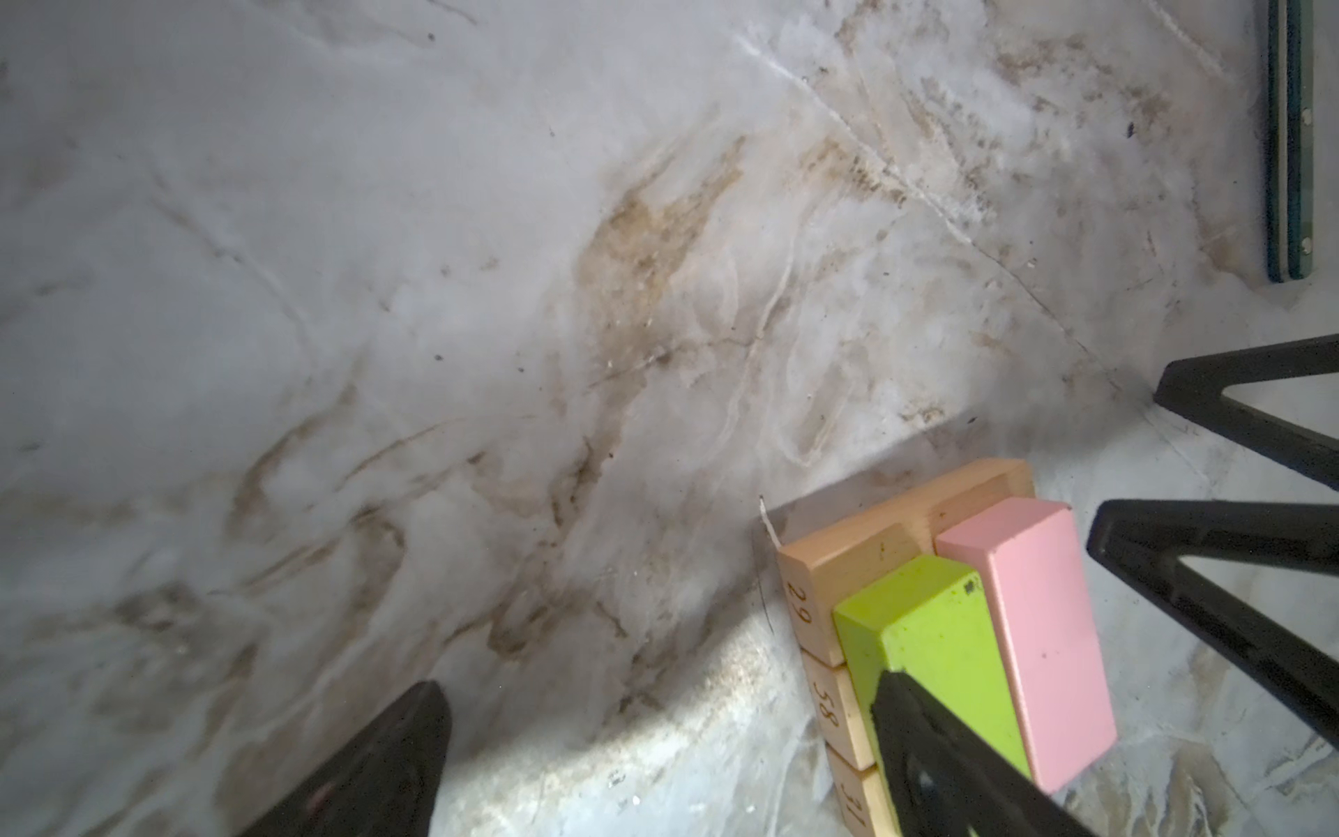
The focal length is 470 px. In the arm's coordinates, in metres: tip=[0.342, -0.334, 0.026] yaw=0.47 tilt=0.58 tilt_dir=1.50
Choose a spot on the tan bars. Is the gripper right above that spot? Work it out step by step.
Tan bars: at (854, 558)
Where the gripper would land: (633, 674)
Gap right in the image ≈ 0.050 m
Gap up in the image ≈ 0.025 m
Image right, in the arm's axes = (cos(yaw), sin(yaw)) = (cos(0.47), sin(0.47)) = (0.892, 0.453)
Image up, in the arm's axes = (-sin(yaw), cos(yaw)) = (-0.453, 0.892)
Move = gap right × image right + gap up × image up = 0.050 × (0.892, 0.453) + 0.025 × (-0.453, 0.892) = (0.033, 0.045) m
Goal = tip + move = (0.342, -0.334) + (0.033, 0.045) = (0.375, -0.289) m
Distance to move = √(0.033² + 0.045²) = 0.056 m
Lined up (within 0.02 m)? 0.056 ≥ 0.02, so no
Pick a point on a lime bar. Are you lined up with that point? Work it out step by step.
Lime bar: at (934, 637)
Where the gripper would land: (633, 674)
Gap right in the image ≈ 0.058 m
Gap up in the image ≈ 0.012 m
Image right, in the arm's axes = (cos(yaw), sin(yaw)) = (cos(0.47), sin(0.47)) = (0.892, 0.453)
Image up, in the arm's axes = (-sin(yaw), cos(yaw)) = (-0.453, 0.892)
Move = gap right × image right + gap up × image up = 0.058 × (0.892, 0.453) + 0.012 × (-0.453, 0.892) = (0.046, 0.037) m
Goal = tip + move = (0.342, -0.334) + (0.046, 0.037) = (0.388, -0.297) m
Distance to move = √(0.046² + 0.037²) = 0.059 m
Lined up (within 0.02 m)? 0.059 ≥ 0.02, so no
